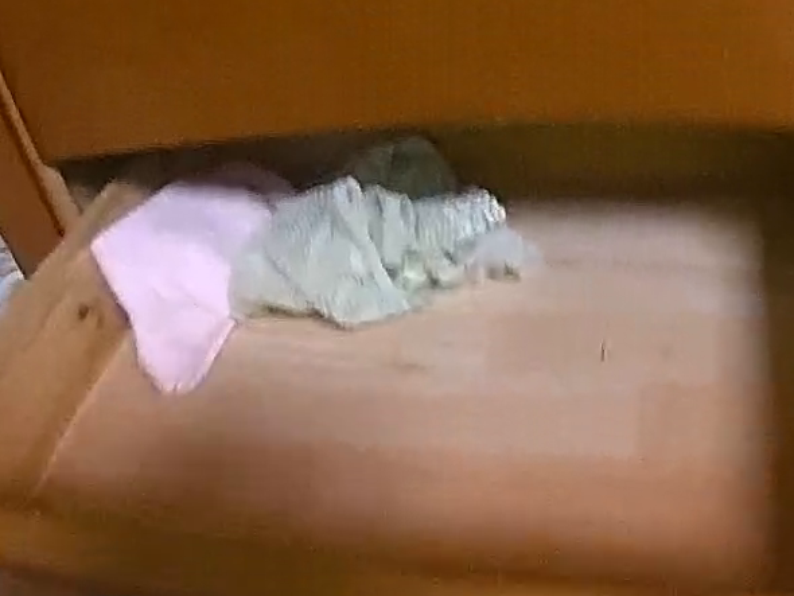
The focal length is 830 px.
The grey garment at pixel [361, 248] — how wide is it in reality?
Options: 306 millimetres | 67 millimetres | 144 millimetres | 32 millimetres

67 millimetres

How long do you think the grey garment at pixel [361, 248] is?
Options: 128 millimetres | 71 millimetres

128 millimetres

